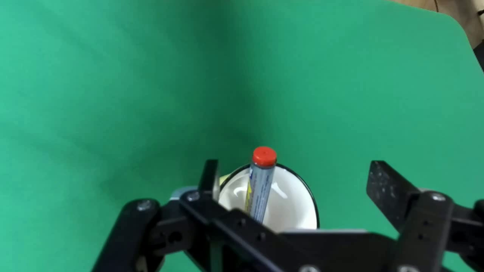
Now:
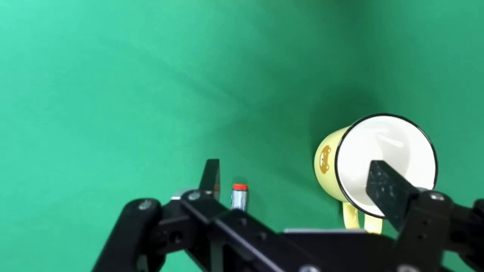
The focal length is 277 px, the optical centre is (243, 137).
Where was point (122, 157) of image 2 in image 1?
out of view
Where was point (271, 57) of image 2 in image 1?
[143, 103]
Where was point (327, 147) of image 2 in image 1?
hidden
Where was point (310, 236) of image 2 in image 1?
on the gripper
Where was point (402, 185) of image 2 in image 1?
on the gripper
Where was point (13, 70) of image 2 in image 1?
out of view
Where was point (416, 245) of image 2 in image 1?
on the gripper
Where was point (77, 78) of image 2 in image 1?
out of view
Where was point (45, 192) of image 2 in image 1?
out of view
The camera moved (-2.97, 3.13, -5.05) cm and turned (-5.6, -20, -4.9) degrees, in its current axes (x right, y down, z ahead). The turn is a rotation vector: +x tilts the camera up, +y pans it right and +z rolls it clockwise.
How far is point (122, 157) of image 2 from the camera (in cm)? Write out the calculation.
Same point in image 1: out of view, so can't triangulate
Estimated depth ≈ 31.7 cm
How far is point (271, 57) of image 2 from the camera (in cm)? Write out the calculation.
Same point in image 1: (143, 103)
Lens distortion: small
With the camera's turn undone = (143, 103) rotated by (5.6, 20, 4.9) degrees = (247, 74)
Disparity in x = 247 − 271 = -24 px
Pixels from centre = 247 − 243 = 4 px
Depth = (focal length × move right − pixels from centre × move ahead) ÷ disparity = (277 × (-2.97) − 4 × (-5.05)) ÷ (-24) = (-822.69 − (-20.2)) ÷ (-24) = -802.49 ÷ (-24) = 33.4 cm
